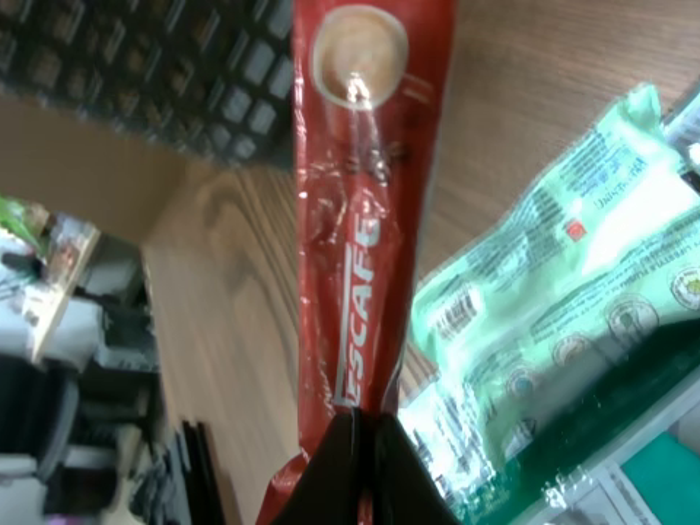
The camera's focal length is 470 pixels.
What is the distance between the camera and the spot at x=120, y=341?
A. 88 inches
B. 47 inches
Answer: A. 88 inches
What's the spatial distance between the spot at x=120, y=341 and the spot at x=403, y=143?
A. 64 inches
B. 96 inches
Answer: B. 96 inches
Could you tell me how far apart the spot at x=236, y=438 and the spot at x=651, y=487 really are?
A. 11 inches
B. 24 inches
C. 50 inches
D. 5 inches
Answer: A. 11 inches
Of the two, the spot at x=236, y=438 and the spot at x=207, y=264, which is closest to the camera?
A. the spot at x=236, y=438
B. the spot at x=207, y=264
Answer: A. the spot at x=236, y=438
